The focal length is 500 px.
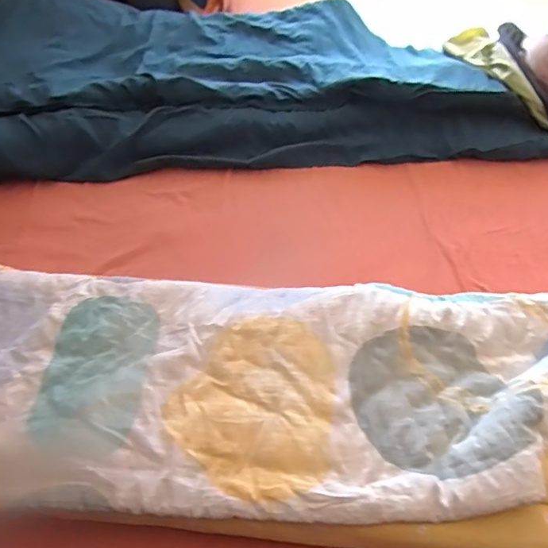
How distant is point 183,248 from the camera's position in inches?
43.41

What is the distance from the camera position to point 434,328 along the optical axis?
81.0 cm

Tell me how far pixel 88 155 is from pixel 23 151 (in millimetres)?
147

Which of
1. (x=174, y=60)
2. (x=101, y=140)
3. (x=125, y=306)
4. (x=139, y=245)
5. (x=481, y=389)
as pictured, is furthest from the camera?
(x=174, y=60)

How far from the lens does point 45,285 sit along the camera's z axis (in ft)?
2.991

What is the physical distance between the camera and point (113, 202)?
122.0 centimetres

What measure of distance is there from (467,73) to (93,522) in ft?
4.385

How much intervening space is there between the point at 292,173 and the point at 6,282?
0.682m

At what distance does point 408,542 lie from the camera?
0.645 m

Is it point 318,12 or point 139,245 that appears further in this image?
point 318,12

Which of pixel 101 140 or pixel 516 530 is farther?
pixel 101 140

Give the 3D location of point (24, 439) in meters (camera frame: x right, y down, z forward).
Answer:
(-0.361, 0.242, 0.728)

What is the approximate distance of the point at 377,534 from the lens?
64.4 cm

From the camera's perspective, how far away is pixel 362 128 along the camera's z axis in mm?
1282

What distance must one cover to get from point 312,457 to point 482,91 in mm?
1057

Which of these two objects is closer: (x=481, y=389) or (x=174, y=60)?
(x=481, y=389)

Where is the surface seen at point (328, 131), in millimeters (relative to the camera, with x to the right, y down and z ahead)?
(141, -357, 1289)

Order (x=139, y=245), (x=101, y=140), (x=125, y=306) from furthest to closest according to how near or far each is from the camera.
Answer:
(x=101, y=140) → (x=139, y=245) → (x=125, y=306)

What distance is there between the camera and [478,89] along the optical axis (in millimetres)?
1292

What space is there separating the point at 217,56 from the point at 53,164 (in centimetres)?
56.1

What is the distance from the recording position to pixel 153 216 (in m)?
1.177

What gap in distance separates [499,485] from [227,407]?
395 millimetres

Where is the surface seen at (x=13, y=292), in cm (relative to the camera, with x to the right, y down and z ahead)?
(-45.5, 3.6, 90.5)
